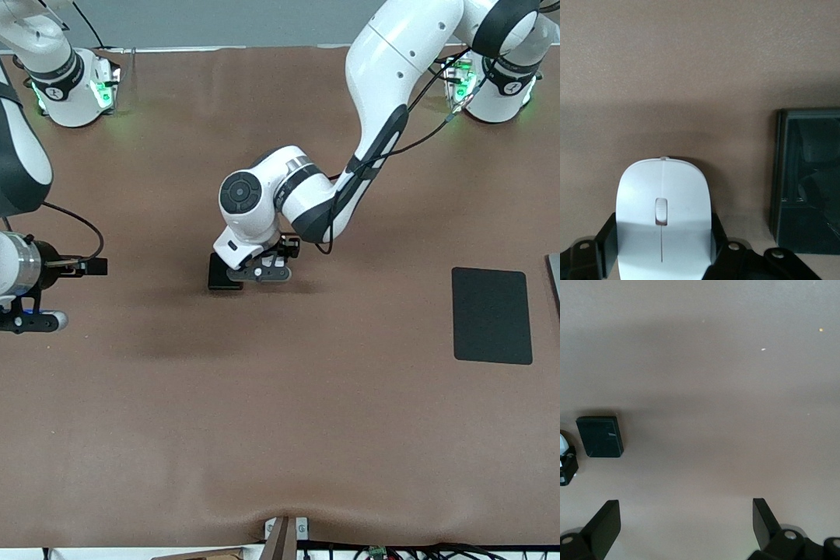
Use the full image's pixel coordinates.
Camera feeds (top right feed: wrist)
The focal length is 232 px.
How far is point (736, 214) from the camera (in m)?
0.15
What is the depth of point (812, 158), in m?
0.12
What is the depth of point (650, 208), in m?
0.13
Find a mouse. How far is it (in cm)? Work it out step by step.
Location: (662, 220)
Edge pixels: (617, 221), (710, 221)
Size in the image = 710 - 617 = 93 px
Real size: about 5.4 cm
Depth = focal length * real size / size in the image = 232 * 5.4 / 93 = 13.5 cm
